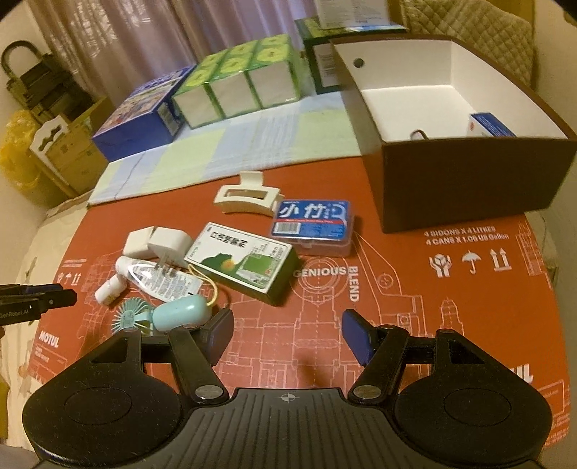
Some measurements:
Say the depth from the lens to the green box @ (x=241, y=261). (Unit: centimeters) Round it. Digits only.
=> 26
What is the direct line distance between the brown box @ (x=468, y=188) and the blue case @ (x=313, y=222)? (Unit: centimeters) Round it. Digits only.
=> 16
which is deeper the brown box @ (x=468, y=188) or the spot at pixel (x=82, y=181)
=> spot at pixel (x=82, y=181)
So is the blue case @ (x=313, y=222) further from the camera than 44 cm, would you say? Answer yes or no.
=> No.
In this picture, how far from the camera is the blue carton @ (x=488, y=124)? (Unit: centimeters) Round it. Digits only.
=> 24
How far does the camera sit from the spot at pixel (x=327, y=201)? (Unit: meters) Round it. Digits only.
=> 0.28
